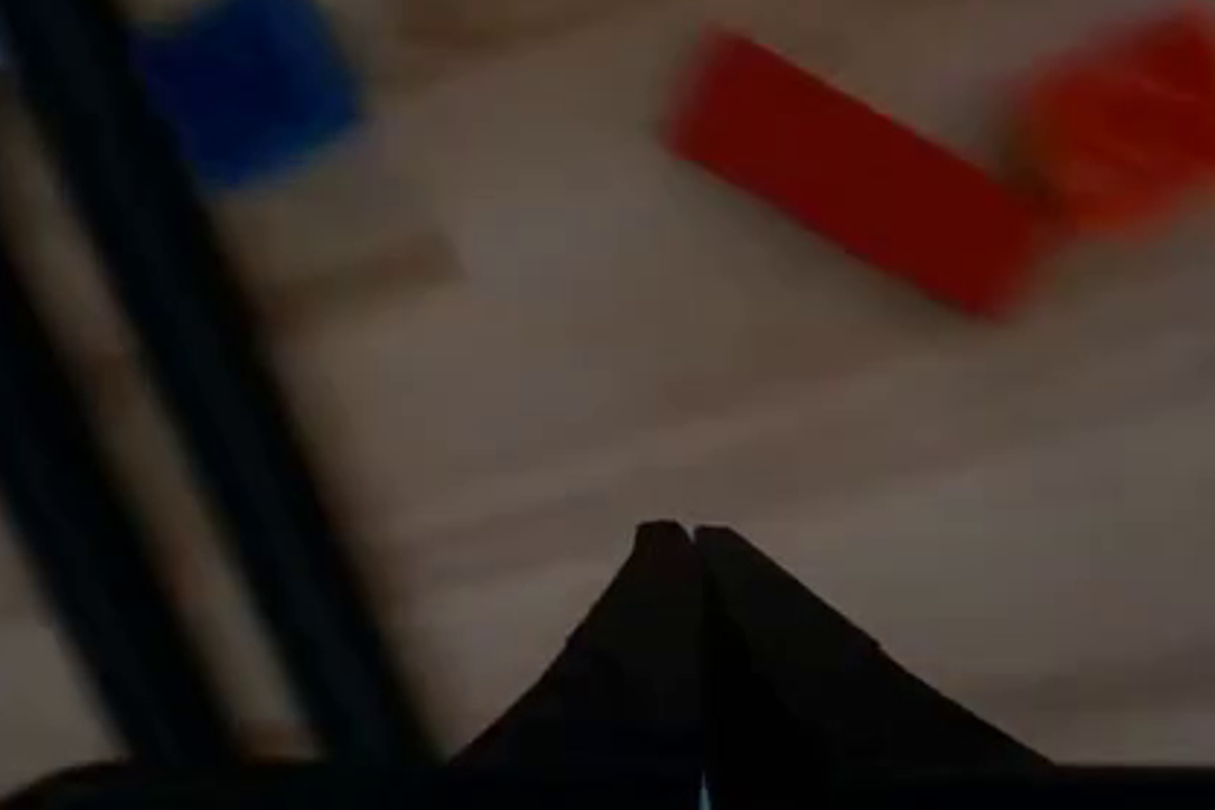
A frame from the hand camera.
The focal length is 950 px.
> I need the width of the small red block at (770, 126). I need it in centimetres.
Maybe 2.4 centimetres.
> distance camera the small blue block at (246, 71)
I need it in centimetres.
19.1 centimetres or so.
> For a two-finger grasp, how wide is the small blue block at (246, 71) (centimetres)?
Roughly 3.7 centimetres.
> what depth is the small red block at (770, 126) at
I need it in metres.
0.181 metres, roughly.
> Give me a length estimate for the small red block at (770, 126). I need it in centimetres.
7.4 centimetres or so.
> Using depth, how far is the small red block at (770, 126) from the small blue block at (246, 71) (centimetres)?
Roughly 10.7 centimetres.
